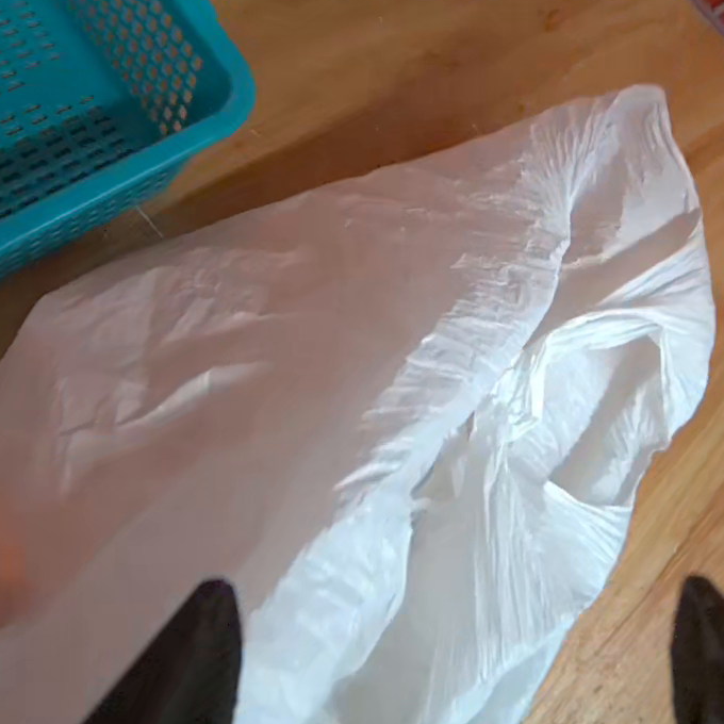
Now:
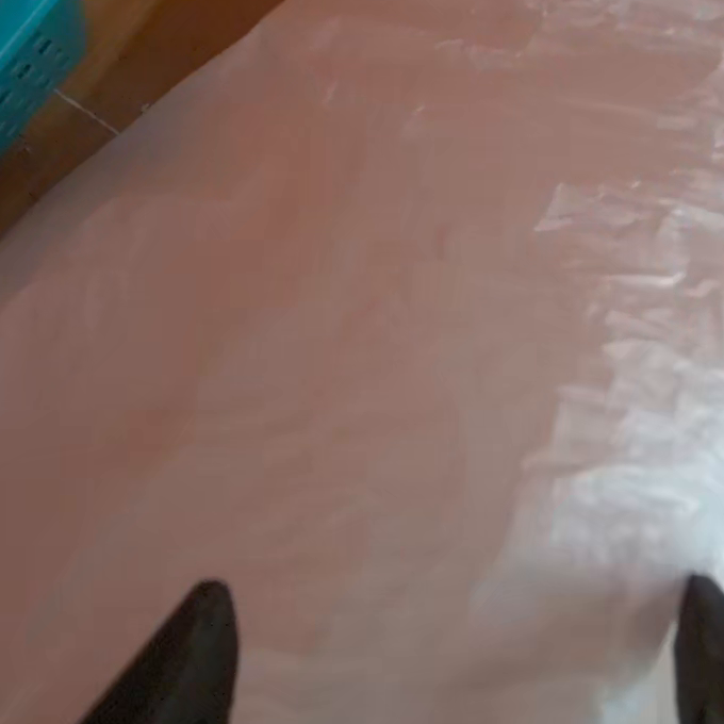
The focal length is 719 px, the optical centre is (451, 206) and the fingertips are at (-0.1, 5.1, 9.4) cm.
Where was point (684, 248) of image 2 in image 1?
[509, 275]
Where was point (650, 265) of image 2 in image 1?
[495, 278]
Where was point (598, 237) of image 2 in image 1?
[477, 270]
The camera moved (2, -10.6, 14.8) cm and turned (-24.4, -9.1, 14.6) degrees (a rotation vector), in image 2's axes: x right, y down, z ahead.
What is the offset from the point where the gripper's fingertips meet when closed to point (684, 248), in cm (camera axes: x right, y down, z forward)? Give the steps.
In image 1: (509, 275)
Lens distortion: small
With the camera's turn undone = (509, 275) rotated by (24.4, 9.1, -14.6) degrees = (609, -75)
Shift in y = -75 - 248 = -323 px
Pixels from centre = -75 - 206 = -281 px
Depth = (focal length * move down - pixels from centre * move ahead) / shift = (719 * (-10.6) - (-281) * 14.8) / (-323) = (-7621.4 - (-4158.8)) / (-323) = -3462.6 / (-323) = 10.7 cm
Right of the camera = (x - centre x) * depth / focal length = (684 - 451) * 10.7 / 719 = 3.5 cm
Down from the camera = (y - centre y) * depth / focal length = (248 - 206) * 10.7 / 719 = 0.6 cm
From the fingertips = (right, down, depth) - fingertips = (3.5, 0.6, 10.7) - (-0.1, 5.1, 9.4) = (3.6, -4.5, 1.3) cm
Is that point where the fingertips would close? no
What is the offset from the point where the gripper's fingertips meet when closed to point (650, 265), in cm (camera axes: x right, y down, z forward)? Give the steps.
In image 1: (495, 278)
Lens distortion: small
With the camera's turn undone = (495, 278) rotated by (24.4, 9.1, -14.6) degrees = (595, -67)
Shift in y = -67 - 265 = -332 px
Pixels from centre = -67 - 206 = -273 px
Depth = (focal length * move down - pixels from centre * move ahead) / shift = (719 * (-10.6) - (-273) * 14.8) / (-332) = (-7621.4 - (-4040.4)) / (-332) = -3581 / (-332) = 10.8 cm
Right of the camera = (x - centre x) * depth / focal length = (650 - 451) * 10.8 / 719 = 3.0 cm
Down from the camera = (y - centre y) * depth / focal length = (265 - 206) * 10.8 / 719 = 0.9 cm
From the fingertips = (right, down, depth) - fingertips = (3.0, 0.9, 10.8) - (-0.1, 5.1, 9.4) = (3.1, -4.2, 1.4) cm
Is that point where the fingertips would close? no
